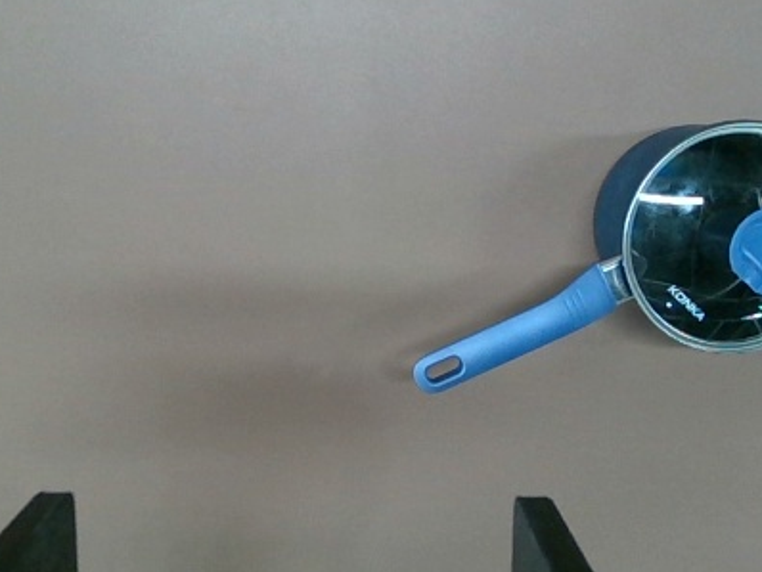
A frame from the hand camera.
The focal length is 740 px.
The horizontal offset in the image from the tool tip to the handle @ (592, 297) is 19.2 cm right.
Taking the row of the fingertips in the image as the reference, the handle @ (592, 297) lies above it.
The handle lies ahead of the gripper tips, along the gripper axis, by 38.1 cm.
